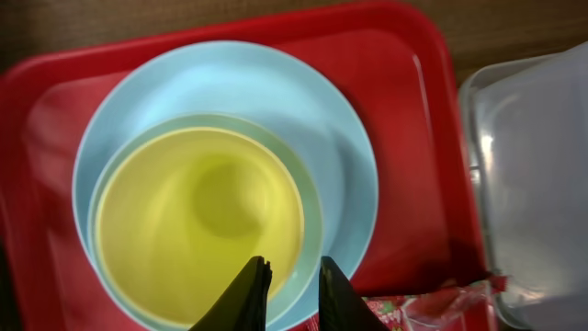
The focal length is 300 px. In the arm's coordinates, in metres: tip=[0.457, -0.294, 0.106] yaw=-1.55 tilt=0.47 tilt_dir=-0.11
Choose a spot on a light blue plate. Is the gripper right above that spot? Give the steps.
Light blue plate: at (235, 78)
Where the gripper would land: (282, 216)
Gap right in the image ≈ -0.031 m
Gap up in the image ≈ 0.092 m
Image right, in the arm's axes = (cos(yaw), sin(yaw)) = (cos(-1.55), sin(-1.55)) = (0.021, -1.000)
Image up, in the arm's axes = (-sin(yaw), cos(yaw)) = (1.000, 0.021)
Move = gap right · image right + gap up · image up = -0.031 · (0.021, -1.000) + 0.092 · (1.000, 0.021) = (0.091, 0.033) m
Target = tip + move = (0.457, -0.294) + (0.091, 0.033) = (0.548, -0.261) m
Distance to move = √(0.091² + 0.033²) = 0.097 m
Lined up (within 0.02 m)? 0.097 ≥ 0.02, so no
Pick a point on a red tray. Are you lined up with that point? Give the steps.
Red tray: at (370, 42)
Where the gripper would land: (282, 216)
Gap right in the image ≈ 0.062 m
Gap up in the image ≈ 0.123 m
Image right, in the arm's axes = (cos(yaw), sin(yaw)) = (cos(-1.55), sin(-1.55)) = (0.021, -1.000)
Image up, in the arm's axes = (-sin(yaw), cos(yaw)) = (1.000, 0.021)
Move = gap right · image right + gap up · image up = 0.062 · (0.021, -1.000) + 0.123 · (1.000, 0.021) = (0.124, -0.059) m
Target = tip + move = (0.457, -0.294) + (0.124, -0.059) = (0.581, -0.353) m
Distance to move = √(0.124² + (-0.059)²) = 0.137 m
Lined up (within 0.02 m)? 0.137 ≥ 0.02, so no
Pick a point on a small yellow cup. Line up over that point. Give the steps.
Small yellow cup: at (200, 203)
Where the gripper would land: (282, 216)
Gap right in the image ≈ -0.049 m
Gap up in the image ≈ 0.012 m
Image right, in the arm's axes = (cos(yaw), sin(yaw)) = (cos(-1.55), sin(-1.55)) = (0.021, -1.000)
Image up, in the arm's axes = (-sin(yaw), cos(yaw)) = (1.000, 0.021)
Move = gap right · image right + gap up · image up = -0.049 · (0.021, -1.000) + 0.012 · (1.000, 0.021) = (0.011, 0.049) m
Target = tip + move = (0.457, -0.294) + (0.011, 0.049) = (0.468, -0.245) m
Distance to move = √(0.011² + 0.049²) = 0.050 m
Lined up to begin with (within 0.02 m)? 0.050 ≥ 0.02, so no
